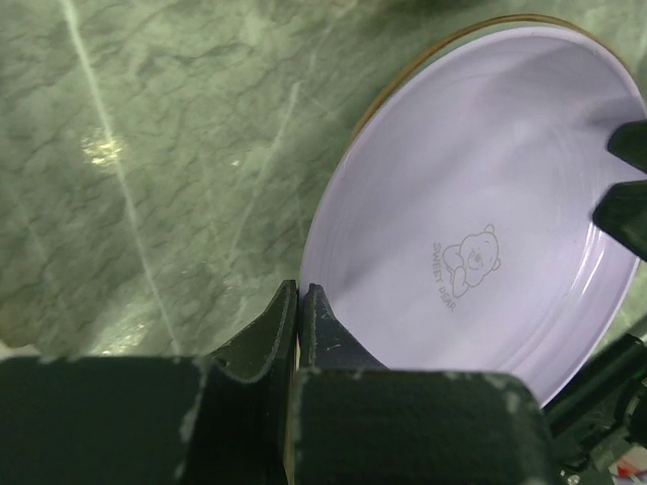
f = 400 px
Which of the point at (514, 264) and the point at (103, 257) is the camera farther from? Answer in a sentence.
That would be the point at (514, 264).
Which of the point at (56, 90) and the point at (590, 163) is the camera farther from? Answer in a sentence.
That would be the point at (590, 163).
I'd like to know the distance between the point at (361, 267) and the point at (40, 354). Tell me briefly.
About 15.3 centimeters apart.
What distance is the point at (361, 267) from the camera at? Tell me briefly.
Looks like 16.8 centimeters.
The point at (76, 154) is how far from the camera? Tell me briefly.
About 16.4 centimeters from the camera.
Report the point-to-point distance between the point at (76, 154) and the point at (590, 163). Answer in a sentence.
The distance is about 24.0 centimeters.
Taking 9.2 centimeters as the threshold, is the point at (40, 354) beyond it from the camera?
Yes.
